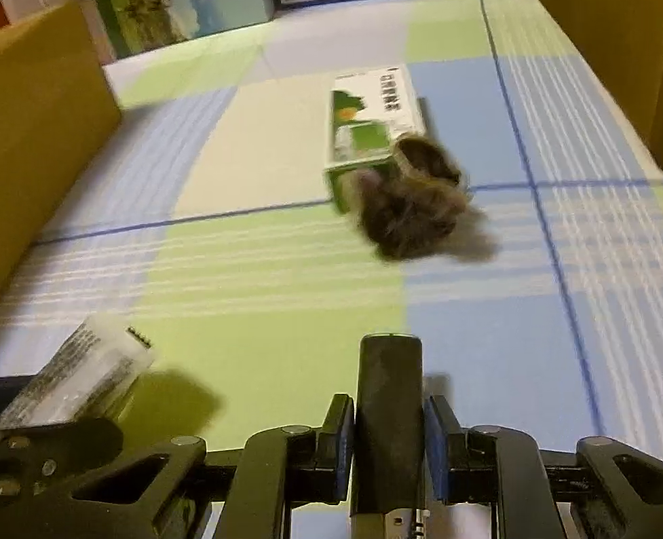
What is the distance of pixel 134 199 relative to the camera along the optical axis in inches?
13.49

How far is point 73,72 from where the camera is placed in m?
0.362

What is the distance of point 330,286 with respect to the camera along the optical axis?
25.0cm

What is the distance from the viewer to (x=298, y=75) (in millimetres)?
419

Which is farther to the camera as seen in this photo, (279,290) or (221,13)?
(221,13)

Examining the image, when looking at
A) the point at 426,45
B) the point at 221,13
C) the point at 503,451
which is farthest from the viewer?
the point at 221,13

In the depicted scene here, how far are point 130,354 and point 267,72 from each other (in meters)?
0.328

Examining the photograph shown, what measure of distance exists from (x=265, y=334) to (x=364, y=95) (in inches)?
6.56

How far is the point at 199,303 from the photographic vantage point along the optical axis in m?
0.261

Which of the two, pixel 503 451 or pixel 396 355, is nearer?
pixel 503 451

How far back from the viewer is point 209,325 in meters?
0.249

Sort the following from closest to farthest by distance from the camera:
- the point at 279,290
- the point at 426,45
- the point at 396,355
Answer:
the point at 396,355, the point at 279,290, the point at 426,45

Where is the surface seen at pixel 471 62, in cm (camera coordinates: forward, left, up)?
(38.3, -11.2, 17.2)

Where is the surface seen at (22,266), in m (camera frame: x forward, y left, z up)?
(0.324, 0.228, 0.004)

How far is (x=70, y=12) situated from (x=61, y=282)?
0.227 meters

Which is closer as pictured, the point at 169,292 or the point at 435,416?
the point at 435,416

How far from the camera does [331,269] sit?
25.8 centimetres

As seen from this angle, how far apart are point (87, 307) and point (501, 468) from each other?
266mm

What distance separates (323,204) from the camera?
0.967ft

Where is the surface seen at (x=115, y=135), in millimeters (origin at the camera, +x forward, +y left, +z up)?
(422, 198, 121)

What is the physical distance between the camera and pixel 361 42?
0.447 metres

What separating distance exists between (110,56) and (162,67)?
120mm

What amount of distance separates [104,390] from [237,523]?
13.2 centimetres
